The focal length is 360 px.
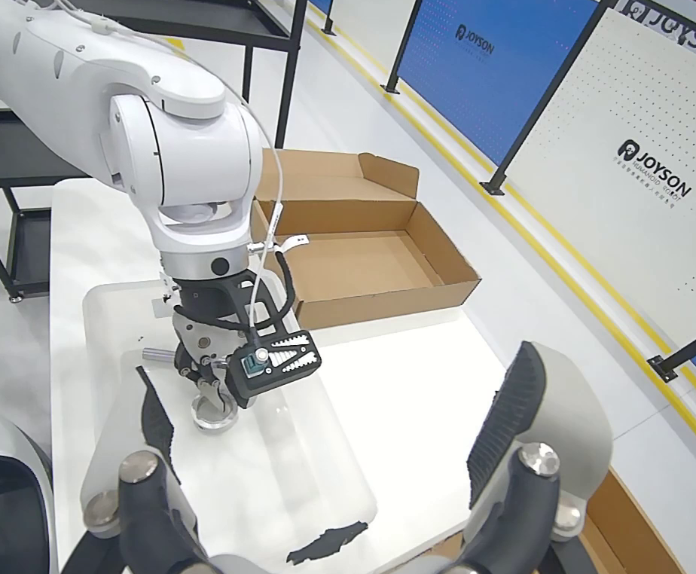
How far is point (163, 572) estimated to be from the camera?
0.06m

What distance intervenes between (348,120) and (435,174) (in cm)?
74.8

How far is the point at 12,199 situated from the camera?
3.965 ft

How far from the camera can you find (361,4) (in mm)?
3583

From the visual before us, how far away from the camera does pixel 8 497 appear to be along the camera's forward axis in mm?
505

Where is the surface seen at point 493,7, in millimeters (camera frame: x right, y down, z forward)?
(942, -1830, 2512)

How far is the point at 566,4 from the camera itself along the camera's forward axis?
213.8cm

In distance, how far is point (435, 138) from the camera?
9.188ft

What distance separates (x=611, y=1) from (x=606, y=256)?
135.2 centimetres

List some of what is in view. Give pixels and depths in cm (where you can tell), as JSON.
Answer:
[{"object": "black scrap", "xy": [327, 538], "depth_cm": 26.3}, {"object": "clear tray", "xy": [293, 459]}, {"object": "white panel", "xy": [663, 158], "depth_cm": 186.0}]

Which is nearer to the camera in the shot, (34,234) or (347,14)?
(34,234)

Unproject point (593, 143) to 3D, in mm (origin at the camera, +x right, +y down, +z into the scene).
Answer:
(1393, -806, 2135)

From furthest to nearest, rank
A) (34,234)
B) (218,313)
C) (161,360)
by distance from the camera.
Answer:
(34,234), (161,360), (218,313)

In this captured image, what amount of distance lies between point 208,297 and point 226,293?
18 millimetres

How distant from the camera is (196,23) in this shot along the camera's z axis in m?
0.87

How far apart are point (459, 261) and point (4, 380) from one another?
119.8 centimetres

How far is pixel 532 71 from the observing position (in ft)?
7.76

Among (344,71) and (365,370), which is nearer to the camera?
(365,370)
